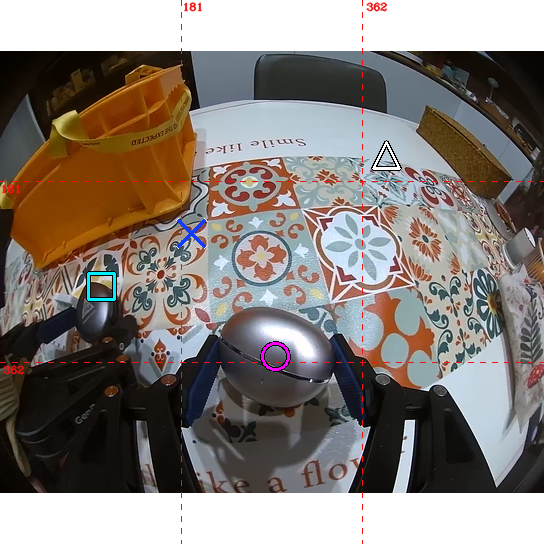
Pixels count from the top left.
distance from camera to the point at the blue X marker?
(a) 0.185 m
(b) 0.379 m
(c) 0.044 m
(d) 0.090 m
(a)
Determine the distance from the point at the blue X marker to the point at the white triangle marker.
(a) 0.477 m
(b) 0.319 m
(b)
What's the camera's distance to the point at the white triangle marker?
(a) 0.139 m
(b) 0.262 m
(b)
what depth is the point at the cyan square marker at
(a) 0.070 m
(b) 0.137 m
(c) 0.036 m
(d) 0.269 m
(b)
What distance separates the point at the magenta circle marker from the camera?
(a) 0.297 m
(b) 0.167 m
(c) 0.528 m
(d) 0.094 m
(d)
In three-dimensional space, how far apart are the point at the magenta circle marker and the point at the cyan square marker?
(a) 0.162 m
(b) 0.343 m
(a)
